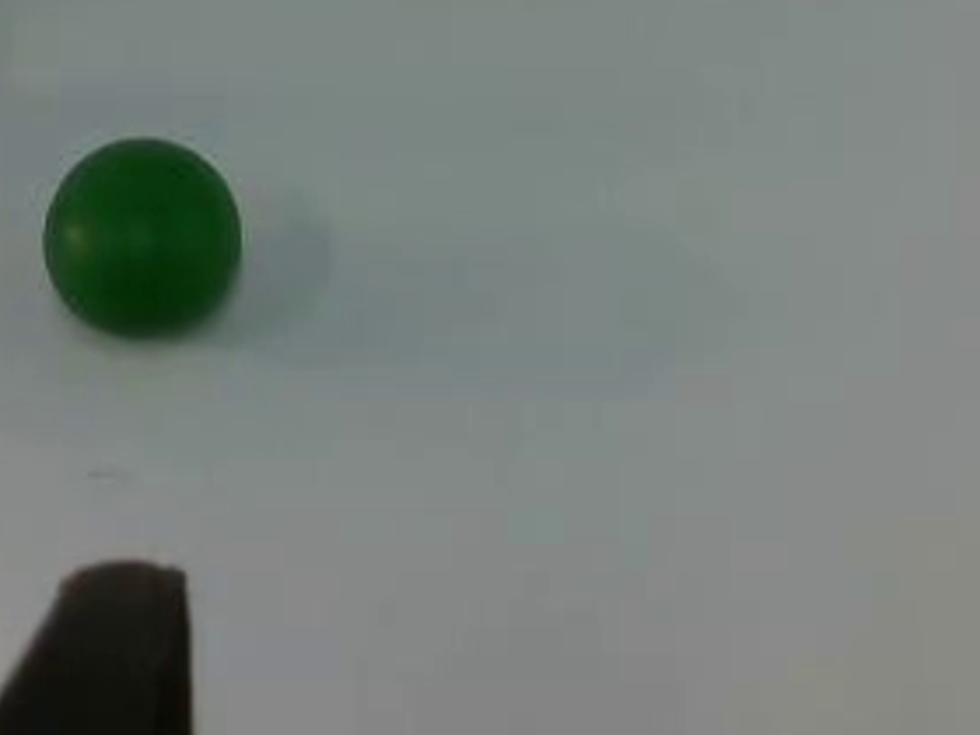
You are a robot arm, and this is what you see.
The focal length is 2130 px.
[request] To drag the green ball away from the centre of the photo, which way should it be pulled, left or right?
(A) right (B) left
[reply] B
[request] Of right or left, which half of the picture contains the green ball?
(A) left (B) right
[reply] A
